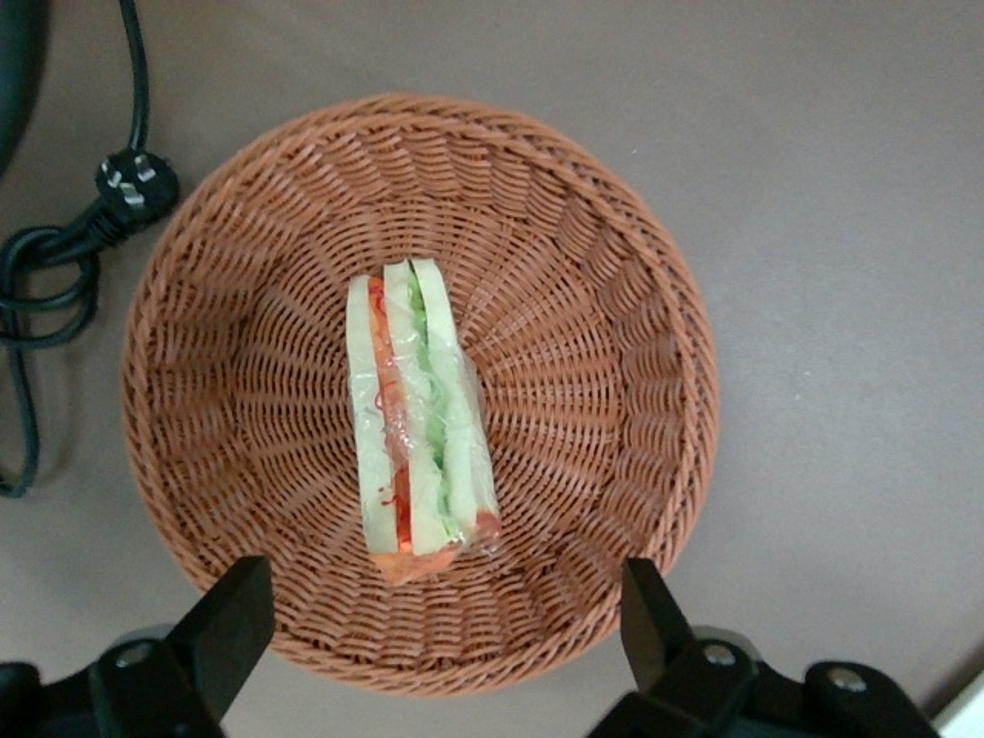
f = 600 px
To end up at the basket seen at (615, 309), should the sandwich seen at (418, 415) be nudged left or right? right
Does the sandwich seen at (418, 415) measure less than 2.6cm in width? no
